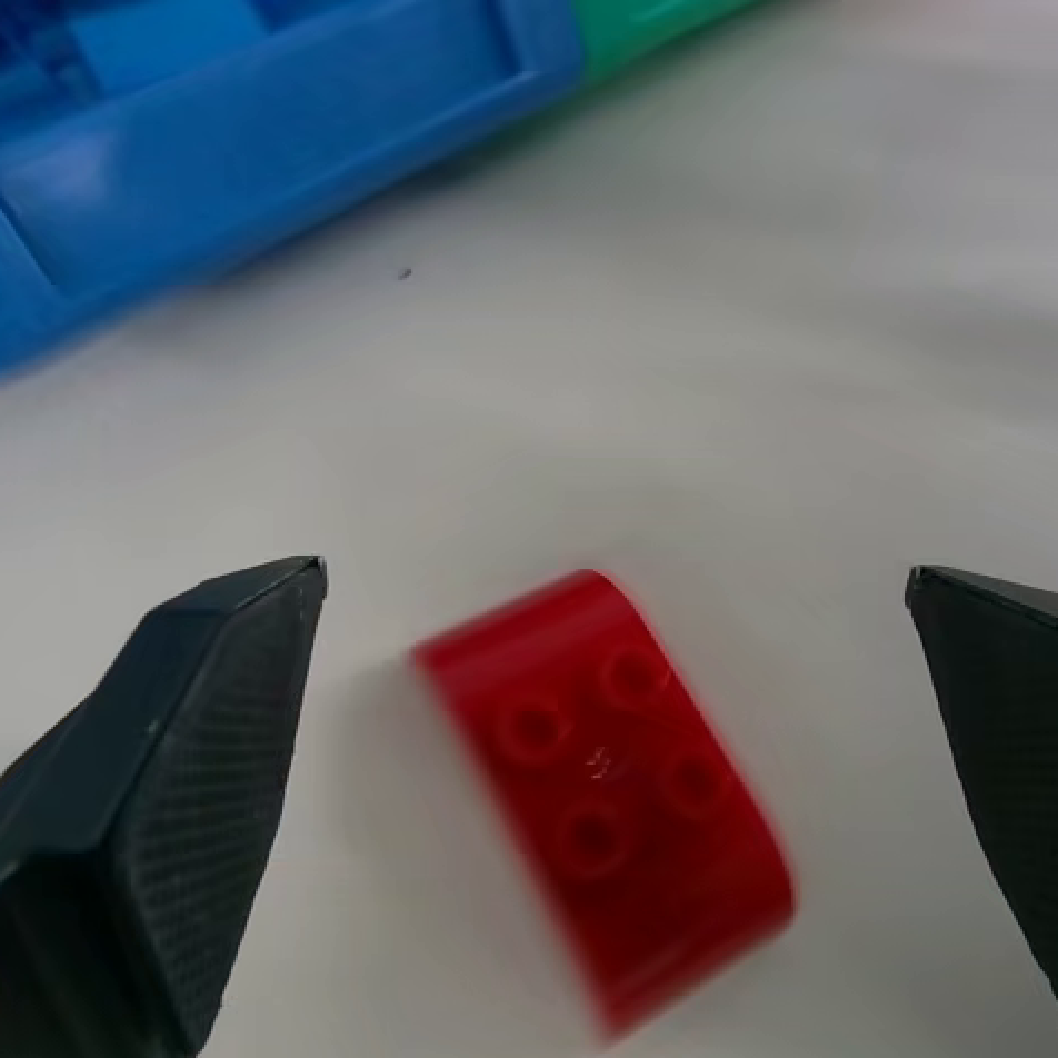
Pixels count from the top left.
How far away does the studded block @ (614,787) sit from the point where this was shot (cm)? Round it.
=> Close to 11cm.
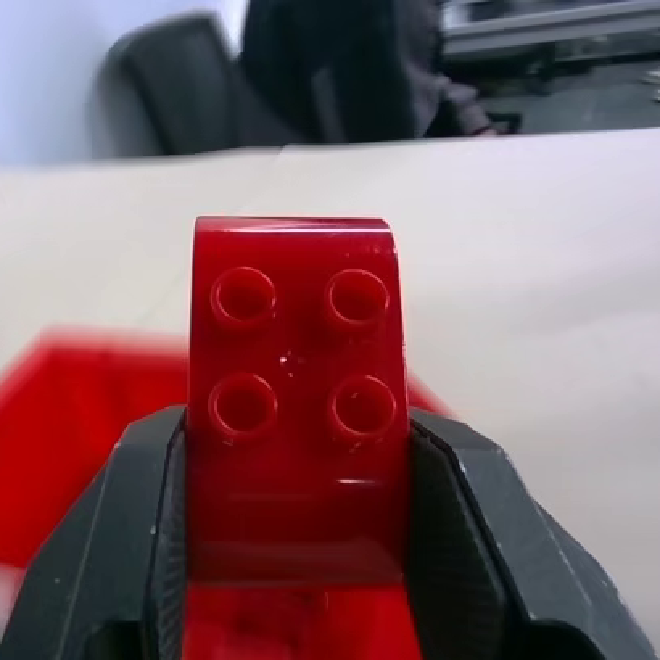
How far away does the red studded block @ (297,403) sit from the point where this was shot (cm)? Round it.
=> Close to 9cm.
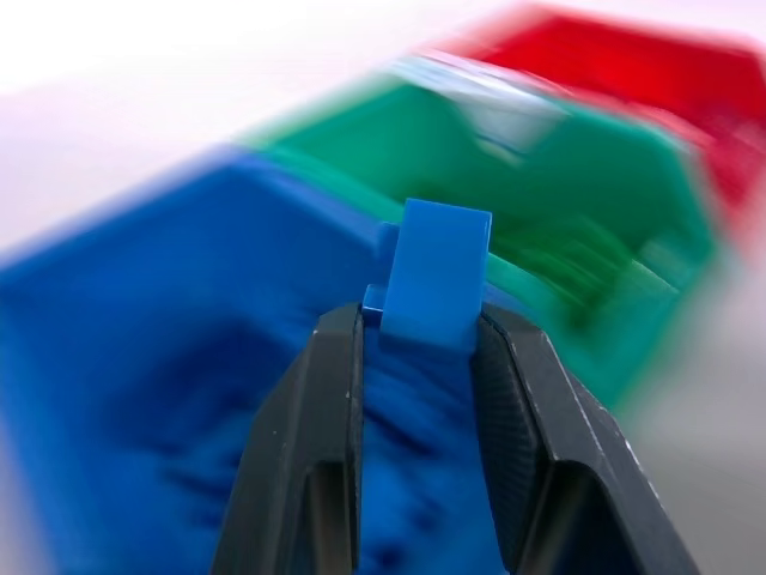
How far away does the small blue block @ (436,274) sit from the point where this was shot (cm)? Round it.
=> Close to 9cm.
